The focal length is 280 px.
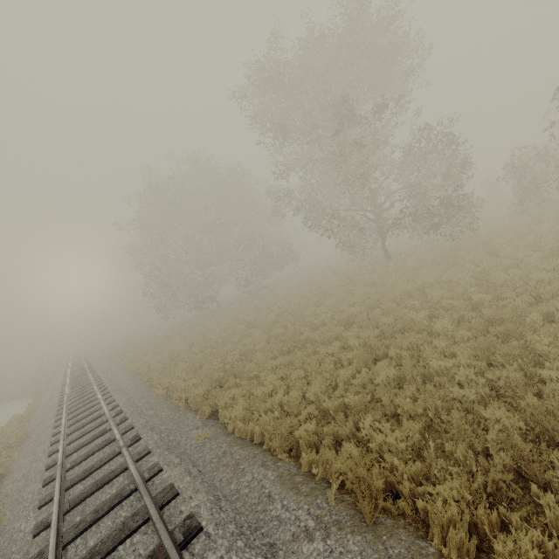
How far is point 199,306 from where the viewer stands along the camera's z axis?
95.5 feet

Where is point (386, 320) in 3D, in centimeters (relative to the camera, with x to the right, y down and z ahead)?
(389, 151, 1017)

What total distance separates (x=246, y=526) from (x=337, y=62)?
73.1 feet

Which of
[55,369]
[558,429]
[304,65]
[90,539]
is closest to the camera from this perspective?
[558,429]

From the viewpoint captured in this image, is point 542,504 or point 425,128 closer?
point 542,504

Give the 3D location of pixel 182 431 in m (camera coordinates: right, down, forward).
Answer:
(-2.84, 4.42, 8.15)

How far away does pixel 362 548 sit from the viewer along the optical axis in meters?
3.47

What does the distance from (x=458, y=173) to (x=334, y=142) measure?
7855 millimetres

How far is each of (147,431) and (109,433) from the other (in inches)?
81.2

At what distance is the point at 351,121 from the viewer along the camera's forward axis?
574 inches

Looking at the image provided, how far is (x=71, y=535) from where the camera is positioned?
5418 millimetres

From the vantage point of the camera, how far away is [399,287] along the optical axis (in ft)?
46.3

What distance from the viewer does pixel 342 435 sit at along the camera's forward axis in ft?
18.9

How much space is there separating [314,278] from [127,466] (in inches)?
892

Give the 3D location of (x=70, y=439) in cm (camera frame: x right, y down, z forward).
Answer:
(-780, 598, 1042)

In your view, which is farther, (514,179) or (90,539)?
(514,179)

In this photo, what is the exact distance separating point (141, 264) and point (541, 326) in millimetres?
30581

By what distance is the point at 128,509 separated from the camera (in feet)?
18.4

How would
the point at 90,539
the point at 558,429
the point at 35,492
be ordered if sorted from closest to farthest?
the point at 558,429
the point at 90,539
the point at 35,492
